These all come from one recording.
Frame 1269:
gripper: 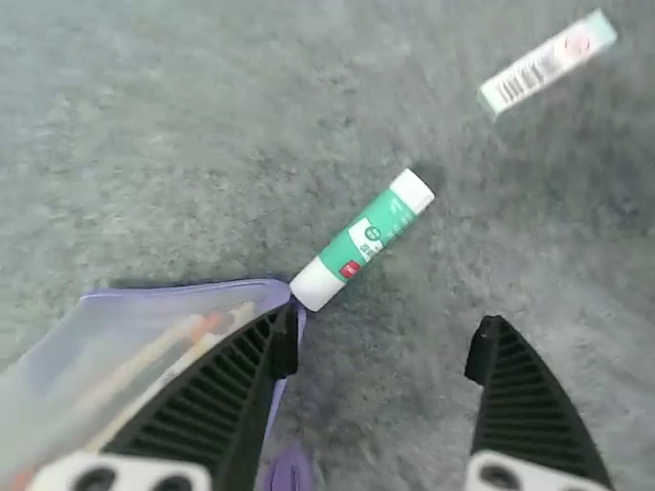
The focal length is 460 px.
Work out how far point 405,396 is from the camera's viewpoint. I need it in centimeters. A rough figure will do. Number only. 23
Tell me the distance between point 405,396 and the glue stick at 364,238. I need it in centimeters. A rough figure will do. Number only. 8
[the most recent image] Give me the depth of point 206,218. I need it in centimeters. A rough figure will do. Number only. 27
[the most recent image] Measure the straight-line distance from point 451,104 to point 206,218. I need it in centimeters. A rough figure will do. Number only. 15
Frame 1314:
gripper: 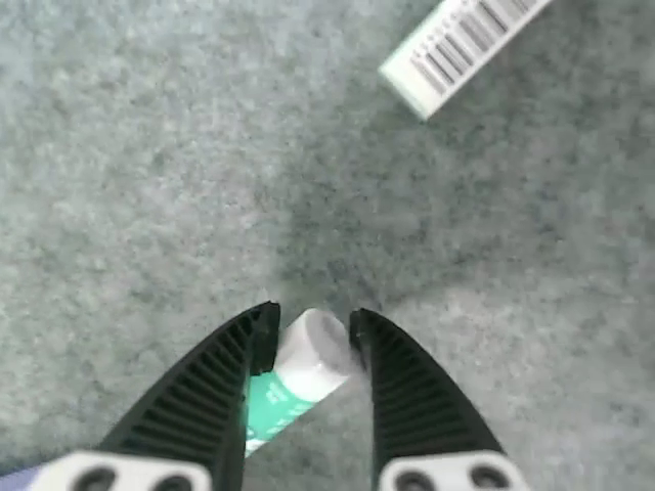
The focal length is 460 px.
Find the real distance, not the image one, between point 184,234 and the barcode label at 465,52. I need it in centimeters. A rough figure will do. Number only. 9
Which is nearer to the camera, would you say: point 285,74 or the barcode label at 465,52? barcode label at 465,52
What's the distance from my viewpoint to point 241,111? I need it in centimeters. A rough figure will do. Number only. 13
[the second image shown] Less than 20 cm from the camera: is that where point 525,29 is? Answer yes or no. Yes.
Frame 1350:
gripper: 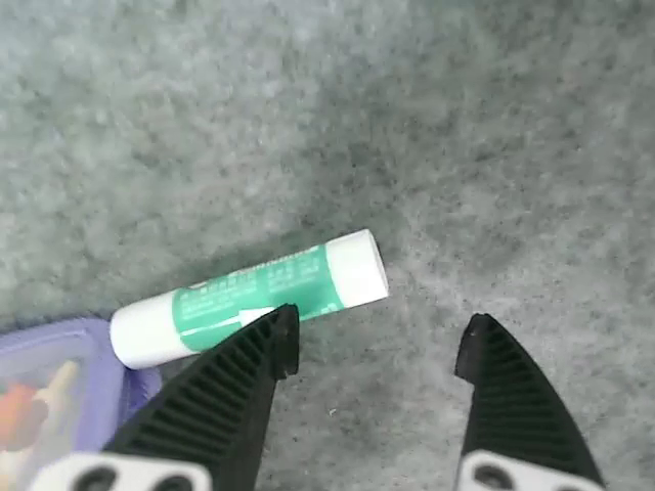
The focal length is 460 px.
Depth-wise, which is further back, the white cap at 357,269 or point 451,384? point 451,384
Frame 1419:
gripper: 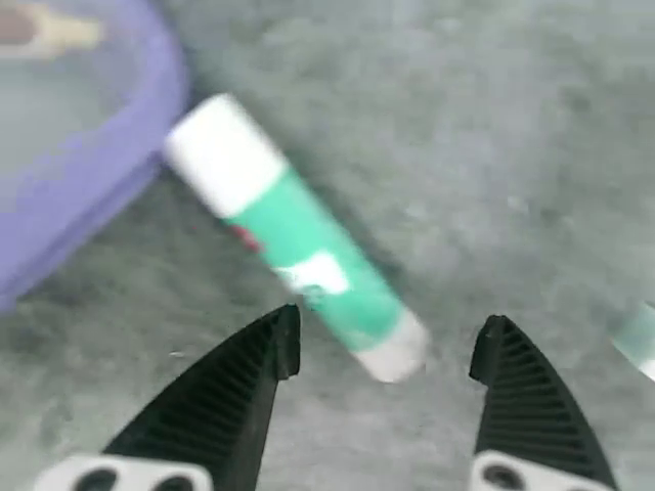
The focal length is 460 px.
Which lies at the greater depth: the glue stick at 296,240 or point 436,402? point 436,402
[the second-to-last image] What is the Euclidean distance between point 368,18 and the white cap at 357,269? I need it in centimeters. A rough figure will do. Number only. 7
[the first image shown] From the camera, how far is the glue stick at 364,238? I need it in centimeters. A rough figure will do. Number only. 22
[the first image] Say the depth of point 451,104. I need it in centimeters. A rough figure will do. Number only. 24
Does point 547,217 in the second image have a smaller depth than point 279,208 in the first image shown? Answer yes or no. Yes.
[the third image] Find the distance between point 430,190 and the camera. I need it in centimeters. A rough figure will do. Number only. 13
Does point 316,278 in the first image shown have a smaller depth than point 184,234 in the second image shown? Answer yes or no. No.
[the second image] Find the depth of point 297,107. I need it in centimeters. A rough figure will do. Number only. 12
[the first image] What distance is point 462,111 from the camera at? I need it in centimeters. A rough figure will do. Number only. 24
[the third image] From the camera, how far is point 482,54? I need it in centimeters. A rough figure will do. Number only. 12
